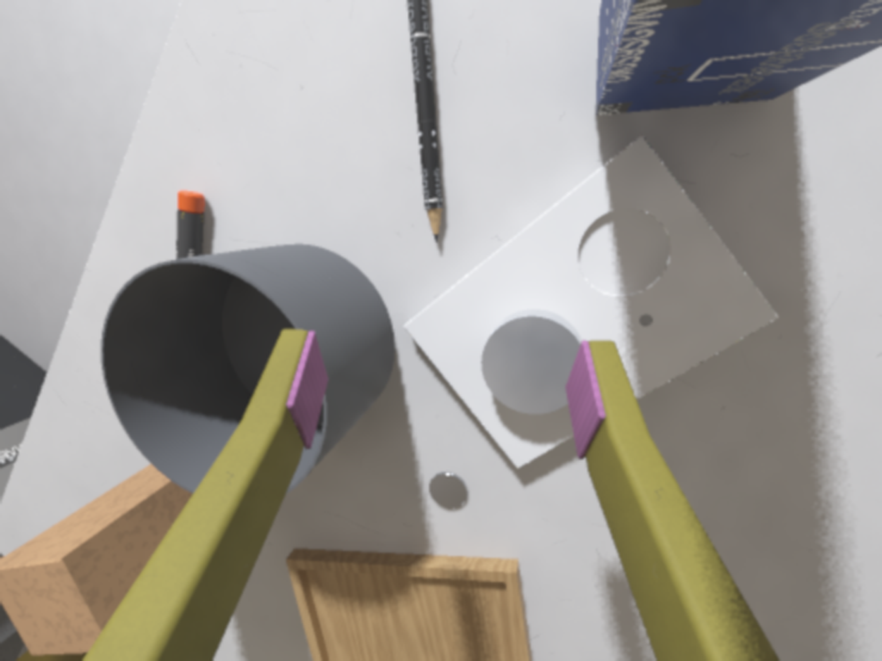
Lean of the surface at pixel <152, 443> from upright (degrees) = 0
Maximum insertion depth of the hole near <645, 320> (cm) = 0.4
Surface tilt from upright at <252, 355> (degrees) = 90
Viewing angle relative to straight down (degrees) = 21
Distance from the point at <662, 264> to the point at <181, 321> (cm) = 22.7
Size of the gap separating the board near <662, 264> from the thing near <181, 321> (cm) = 1.0
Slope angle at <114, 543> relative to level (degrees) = 90
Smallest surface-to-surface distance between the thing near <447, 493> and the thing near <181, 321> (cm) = 5.3
